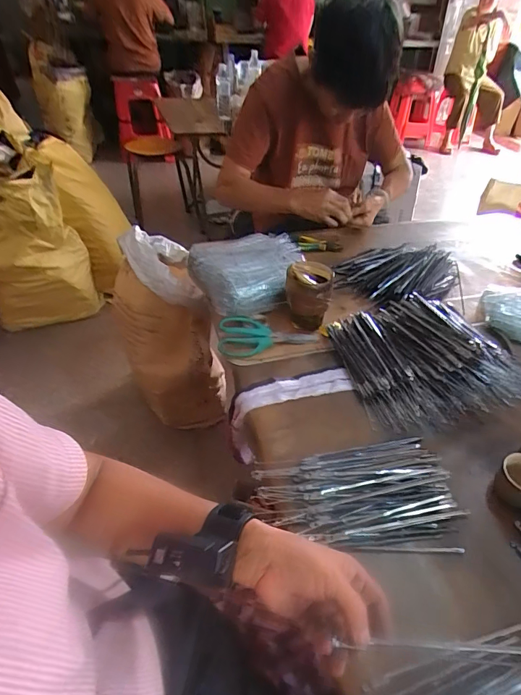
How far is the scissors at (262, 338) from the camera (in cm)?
74.6
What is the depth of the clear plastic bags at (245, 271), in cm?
82.6
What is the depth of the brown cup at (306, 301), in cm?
76.4
